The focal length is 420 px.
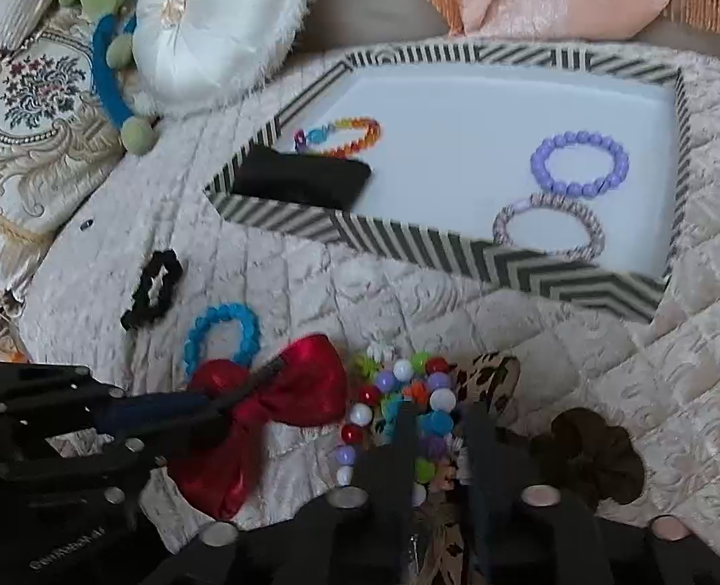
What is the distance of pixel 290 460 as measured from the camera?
194 mm

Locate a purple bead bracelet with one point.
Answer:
(580, 163)

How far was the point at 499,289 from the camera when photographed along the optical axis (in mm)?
209

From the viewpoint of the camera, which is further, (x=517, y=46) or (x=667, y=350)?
(x=517, y=46)

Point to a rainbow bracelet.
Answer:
[338, 136]

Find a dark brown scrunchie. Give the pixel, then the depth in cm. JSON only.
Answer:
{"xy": [594, 460], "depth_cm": 12.3}

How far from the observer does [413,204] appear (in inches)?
10.57

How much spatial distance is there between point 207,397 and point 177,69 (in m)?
0.546

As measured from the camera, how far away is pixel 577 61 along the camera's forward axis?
0.905 feet

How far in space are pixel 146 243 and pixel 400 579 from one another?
1.334ft

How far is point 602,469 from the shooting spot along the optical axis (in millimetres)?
120

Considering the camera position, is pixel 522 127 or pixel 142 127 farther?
pixel 142 127

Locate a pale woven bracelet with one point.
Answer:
(550, 228)

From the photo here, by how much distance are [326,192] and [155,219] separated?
9.38 inches

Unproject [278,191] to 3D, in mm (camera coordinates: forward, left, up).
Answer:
(292, 60, 72)

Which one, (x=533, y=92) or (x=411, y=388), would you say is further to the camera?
(x=533, y=92)

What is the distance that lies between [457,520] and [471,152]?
0.791ft

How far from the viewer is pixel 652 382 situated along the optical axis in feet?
0.489

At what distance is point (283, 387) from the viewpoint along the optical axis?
7.28 inches

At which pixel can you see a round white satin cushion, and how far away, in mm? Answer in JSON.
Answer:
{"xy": [219, 3], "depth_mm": 455}

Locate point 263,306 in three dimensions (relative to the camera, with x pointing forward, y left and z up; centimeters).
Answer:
(26.6, 6.2, -0.9)

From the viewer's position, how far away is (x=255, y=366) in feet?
0.781

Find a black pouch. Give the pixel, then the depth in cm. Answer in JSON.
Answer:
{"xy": [301, 180], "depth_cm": 28.2}
